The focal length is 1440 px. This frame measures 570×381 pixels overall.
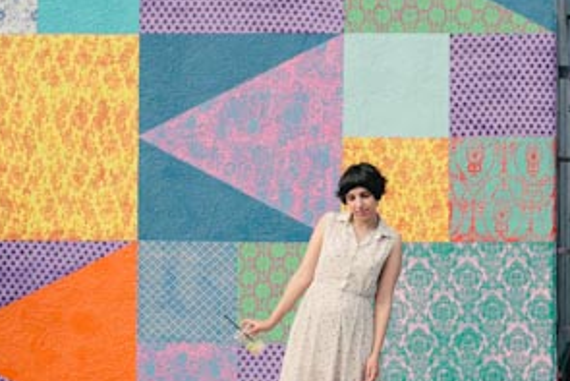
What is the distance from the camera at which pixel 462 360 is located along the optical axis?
25.5 feet

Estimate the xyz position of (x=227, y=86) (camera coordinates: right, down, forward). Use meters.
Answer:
(-0.32, -0.58, 7.96)

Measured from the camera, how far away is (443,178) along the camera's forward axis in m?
7.80

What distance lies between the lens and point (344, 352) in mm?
6550

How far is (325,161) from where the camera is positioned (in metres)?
7.88

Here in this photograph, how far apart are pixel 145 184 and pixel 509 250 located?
2.03 meters

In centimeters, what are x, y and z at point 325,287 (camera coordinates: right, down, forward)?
(19, 44, 662)

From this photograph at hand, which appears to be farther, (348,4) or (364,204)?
(348,4)

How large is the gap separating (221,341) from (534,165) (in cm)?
196

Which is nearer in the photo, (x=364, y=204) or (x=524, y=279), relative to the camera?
(x=364, y=204)

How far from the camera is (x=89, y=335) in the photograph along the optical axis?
806cm

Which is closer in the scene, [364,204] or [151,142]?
[364,204]

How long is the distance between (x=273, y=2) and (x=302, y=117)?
651 mm

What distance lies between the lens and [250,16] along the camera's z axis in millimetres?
7941

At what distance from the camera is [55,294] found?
318 inches

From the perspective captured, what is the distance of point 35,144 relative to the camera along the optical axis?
8.11 meters

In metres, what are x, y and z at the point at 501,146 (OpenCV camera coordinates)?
(1.18, -0.24, 7.76)

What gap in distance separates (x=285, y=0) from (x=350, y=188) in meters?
1.73

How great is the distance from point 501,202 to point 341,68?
1.14 meters

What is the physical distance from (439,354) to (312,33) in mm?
1887

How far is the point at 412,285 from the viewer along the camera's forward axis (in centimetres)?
780
